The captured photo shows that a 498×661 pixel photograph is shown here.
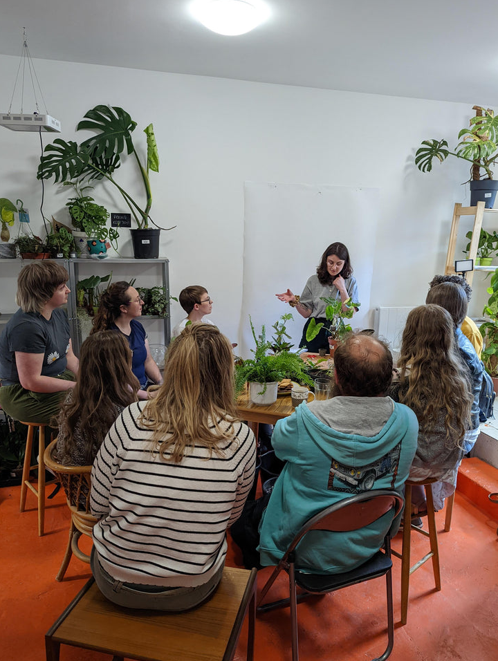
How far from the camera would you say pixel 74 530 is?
187 centimetres

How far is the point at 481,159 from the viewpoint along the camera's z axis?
412 cm

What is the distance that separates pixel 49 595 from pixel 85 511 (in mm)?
550

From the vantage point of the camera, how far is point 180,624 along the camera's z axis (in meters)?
1.21

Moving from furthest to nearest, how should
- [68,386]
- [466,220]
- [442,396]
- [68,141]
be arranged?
1. [466,220]
2. [68,141]
3. [68,386]
4. [442,396]

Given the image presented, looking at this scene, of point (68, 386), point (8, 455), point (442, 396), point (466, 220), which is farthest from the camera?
point (466, 220)

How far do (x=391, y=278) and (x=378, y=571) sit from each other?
3.33 metres

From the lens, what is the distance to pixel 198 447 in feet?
3.82

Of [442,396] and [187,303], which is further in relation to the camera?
[187,303]

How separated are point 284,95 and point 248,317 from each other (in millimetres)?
1938

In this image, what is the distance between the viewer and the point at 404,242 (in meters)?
4.36

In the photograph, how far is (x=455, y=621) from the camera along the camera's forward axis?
72.1 inches

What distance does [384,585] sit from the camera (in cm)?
200

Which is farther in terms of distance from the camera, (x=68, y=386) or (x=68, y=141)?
(x=68, y=141)

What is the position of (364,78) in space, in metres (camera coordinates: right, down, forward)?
(0.93, -2.02, 3.59)

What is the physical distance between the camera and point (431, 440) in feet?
5.71

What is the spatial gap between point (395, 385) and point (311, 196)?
8.72 ft

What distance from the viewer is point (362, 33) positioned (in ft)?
8.93

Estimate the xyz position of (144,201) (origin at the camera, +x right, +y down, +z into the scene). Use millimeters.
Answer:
(-866, -1073, 3703)

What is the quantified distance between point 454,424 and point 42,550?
6.59 ft

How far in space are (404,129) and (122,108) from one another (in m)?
2.52

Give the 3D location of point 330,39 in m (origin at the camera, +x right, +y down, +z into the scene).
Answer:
(0.52, -1.83, 2.82)

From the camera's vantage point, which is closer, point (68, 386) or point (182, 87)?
point (68, 386)
